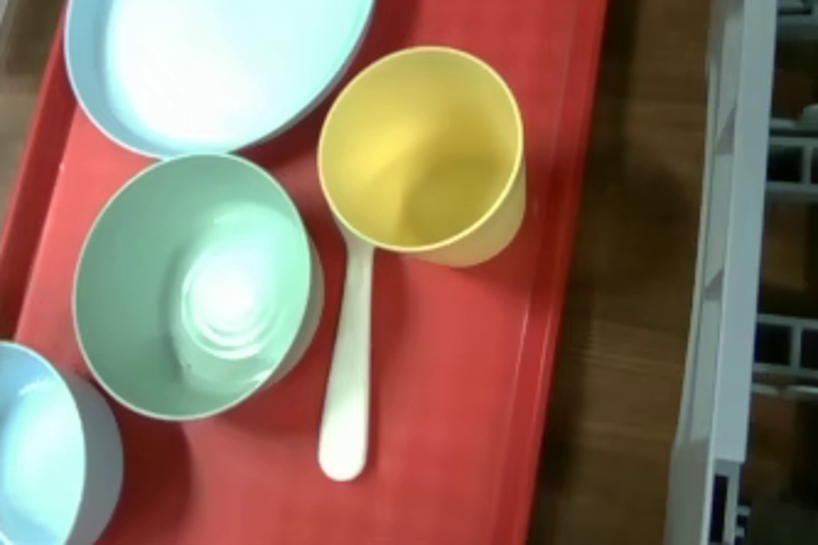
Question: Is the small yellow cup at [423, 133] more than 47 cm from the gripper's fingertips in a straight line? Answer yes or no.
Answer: no

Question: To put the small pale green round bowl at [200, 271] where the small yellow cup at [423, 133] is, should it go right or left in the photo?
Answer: right

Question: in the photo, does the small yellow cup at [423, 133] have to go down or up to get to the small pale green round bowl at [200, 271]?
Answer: down

